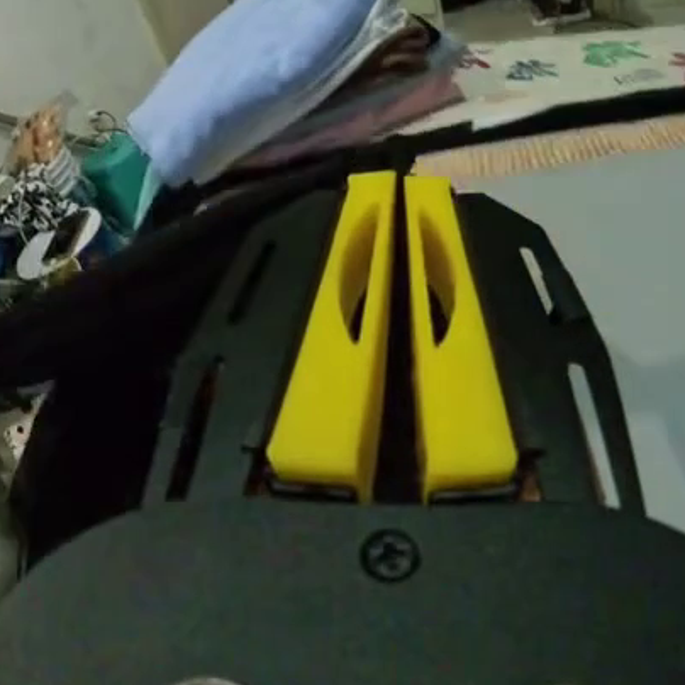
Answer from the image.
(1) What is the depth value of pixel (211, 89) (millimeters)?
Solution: 678 millimeters
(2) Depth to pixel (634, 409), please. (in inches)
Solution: 14.3 inches
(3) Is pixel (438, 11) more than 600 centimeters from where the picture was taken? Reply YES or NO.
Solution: NO
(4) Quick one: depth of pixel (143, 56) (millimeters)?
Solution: 2566 millimeters
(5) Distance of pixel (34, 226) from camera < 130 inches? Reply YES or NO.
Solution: YES
